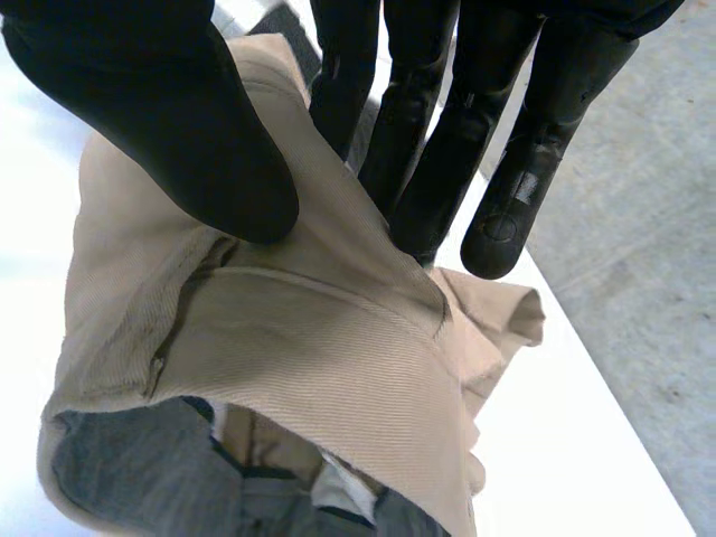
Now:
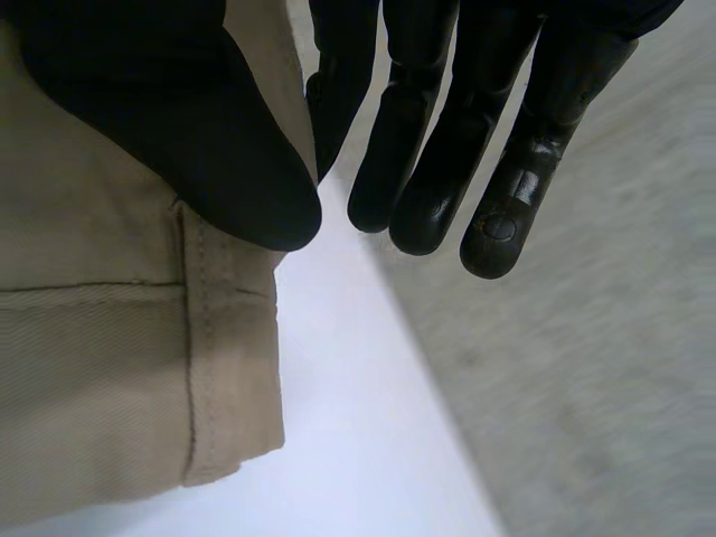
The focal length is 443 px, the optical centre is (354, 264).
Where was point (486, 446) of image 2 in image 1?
[698, 490]
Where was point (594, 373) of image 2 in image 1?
out of view
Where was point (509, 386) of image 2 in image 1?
out of view
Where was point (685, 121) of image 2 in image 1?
out of view
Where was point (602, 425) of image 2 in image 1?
out of view
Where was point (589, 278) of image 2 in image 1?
out of view
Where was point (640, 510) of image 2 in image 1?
out of view
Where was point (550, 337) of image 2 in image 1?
out of view
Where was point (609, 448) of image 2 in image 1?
out of view
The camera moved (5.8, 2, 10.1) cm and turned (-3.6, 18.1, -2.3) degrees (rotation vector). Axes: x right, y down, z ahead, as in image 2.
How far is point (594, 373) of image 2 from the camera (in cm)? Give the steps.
Same point in image 1: out of view, so can't triangulate
Depth by eye ≈ 56.9 cm
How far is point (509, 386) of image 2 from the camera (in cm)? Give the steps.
Same point in image 1: out of view, so can't triangulate
Depth by eye ≈ 62.1 cm
